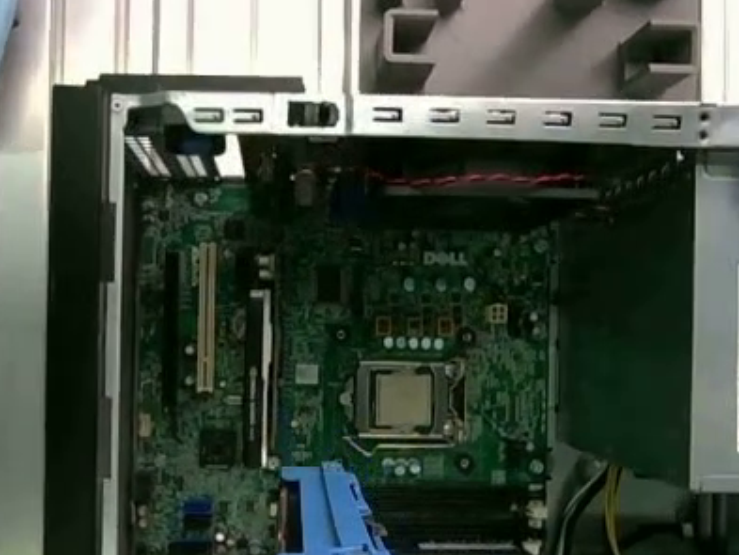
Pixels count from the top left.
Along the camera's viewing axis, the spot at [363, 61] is 46.8cm out.
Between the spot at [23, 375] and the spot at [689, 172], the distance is 37.1cm.
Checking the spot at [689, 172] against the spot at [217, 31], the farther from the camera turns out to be the spot at [217, 31].
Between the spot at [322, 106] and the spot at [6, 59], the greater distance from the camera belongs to the spot at [6, 59].
